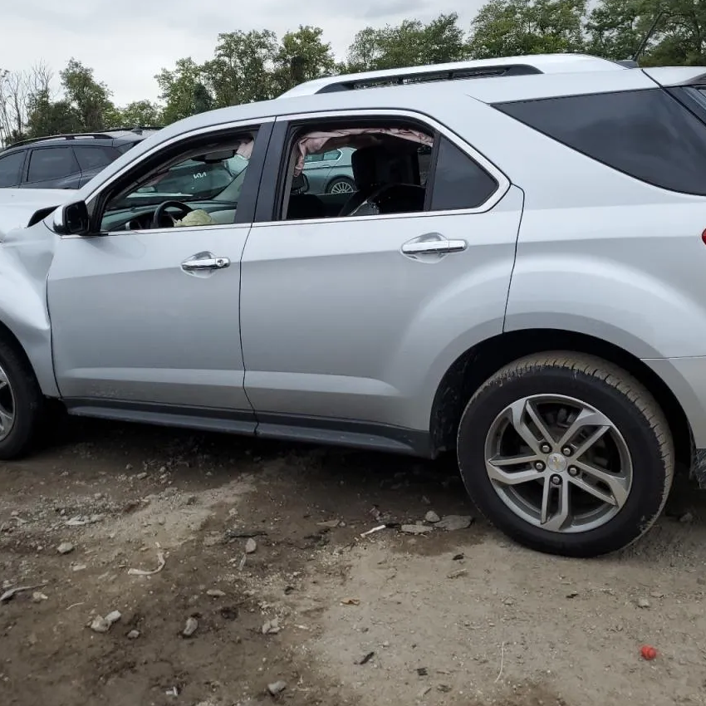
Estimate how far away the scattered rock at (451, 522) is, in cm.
349.2
